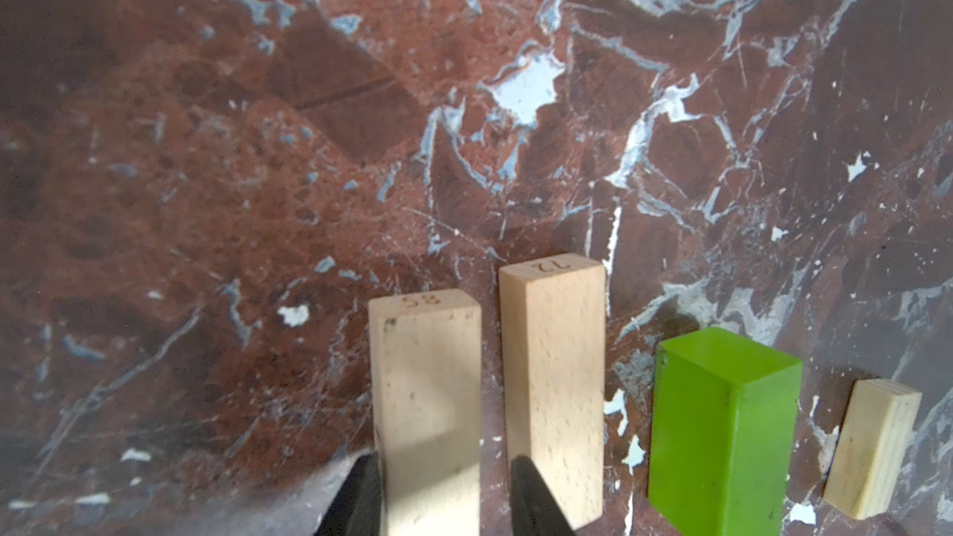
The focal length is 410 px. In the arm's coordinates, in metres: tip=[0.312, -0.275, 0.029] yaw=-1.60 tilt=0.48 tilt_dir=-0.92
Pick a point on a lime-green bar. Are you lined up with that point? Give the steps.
Lime-green bar: pixel (725, 381)
Where the gripper would land: (441, 475)
Offset right in the image ≈ 0.084 m
Offset up in the image ≈ 0.011 m
Image right, in the arm's axes = (cos(yaw), sin(yaw)) = (cos(-1.60), sin(-1.60)) = (-0.029, -1.000)
Image up, in the arm's axes = (-sin(yaw), cos(yaw)) = (1.000, -0.029)
Move = offset right · image right + offset up · image up = 0.084 · (-0.029, -1.000) + 0.011 · (1.000, -0.029) = (0.009, -0.084) m
Goal = tip + move = (0.312, -0.275) + (0.009, -0.084) = (0.321, -0.359) m
Distance to move = √(0.009² + (-0.084)²) = 0.084 m
Lined up (within 0.02 m)? 0.084 ≥ 0.02, so no
